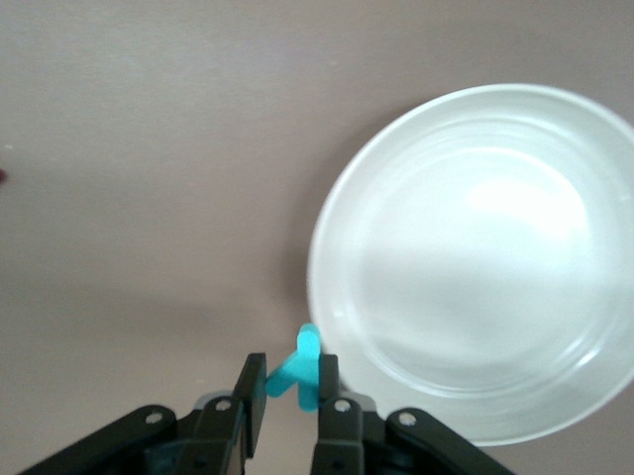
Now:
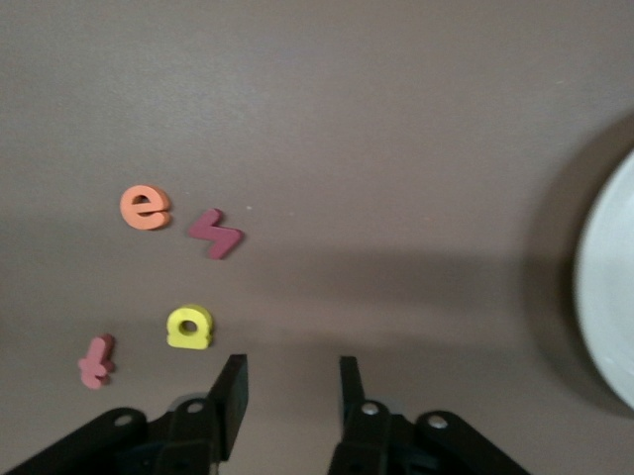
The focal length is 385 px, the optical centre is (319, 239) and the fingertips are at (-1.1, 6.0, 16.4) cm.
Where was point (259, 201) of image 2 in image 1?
[20, 141]
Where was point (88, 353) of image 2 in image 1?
out of view
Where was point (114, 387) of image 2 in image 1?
out of view
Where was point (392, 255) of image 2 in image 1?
[158, 218]
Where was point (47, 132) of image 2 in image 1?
out of view
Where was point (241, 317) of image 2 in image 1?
out of view
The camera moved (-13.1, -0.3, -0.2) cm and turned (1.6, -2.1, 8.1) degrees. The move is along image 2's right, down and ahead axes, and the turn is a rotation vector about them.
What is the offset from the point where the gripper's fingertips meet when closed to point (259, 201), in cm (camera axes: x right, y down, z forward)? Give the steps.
In image 1: (20, 141)
Lens distortion: small
Corrected for the turn = (20, 141) rotated by (-1.6, 2.1, -8.1) degrees = (34, 195)
Parallax in x = 34 − 259 = -225 px
Pixels from centre = 34 − 319 = -285 px
Depth = (focal length × move right − pixels from centre × move ahead) ÷ parallax = (385 × (-13.1) − (-285) × (-0.2)) ÷ (-225) = (-5043.5 − 57) ÷ (-225) = -5100.5 ÷ (-225) = 22.7 cm
Right of the camera = (x − centre x) × depth ÷ focal length = (259 − 319) × 22.7 ÷ 385 = -3.5 cm
Down from the camera = (y − centre y) × depth ÷ focal length = (201 − 239) × 22.7 ÷ 385 = -2.2 cm
From the fingertips = (right, down, depth) − fingertips = (-3.5, -2.2, 22.7) − (-1.1, 6.0, 16.4) = (-2.4, -8.2, 6.3) cm
Between the fingers? no
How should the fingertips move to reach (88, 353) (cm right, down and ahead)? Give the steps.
In image 1: out of view, so can't triangulate
Depth by eye ≈ 23.1 cm
Right of the camera ≈ -14.0 cm
Down from the camera ≈ 7.0 cm
From the fingertips = (right, down, depth) − fingertips = (-14.0, 7.0, 23.1) − (-1.1, 6.0, 16.4) = (-12.9, 1.0, 6.7) cm
Between the fingers? no
